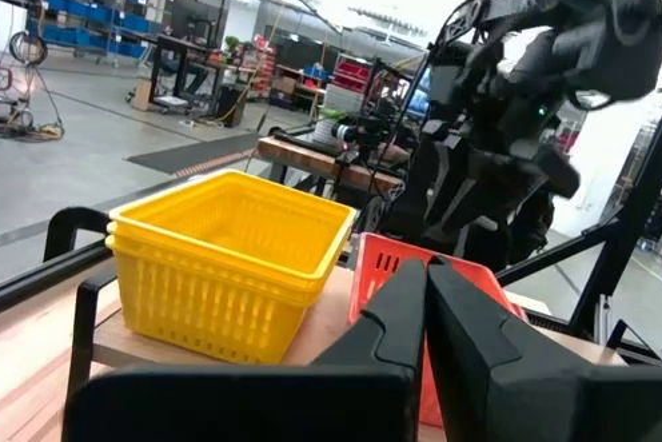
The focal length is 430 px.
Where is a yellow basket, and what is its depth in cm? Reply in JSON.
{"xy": [271, 247], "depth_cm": 36.2}
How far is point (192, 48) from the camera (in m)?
5.070
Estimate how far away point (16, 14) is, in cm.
366.9
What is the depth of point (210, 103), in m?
5.519
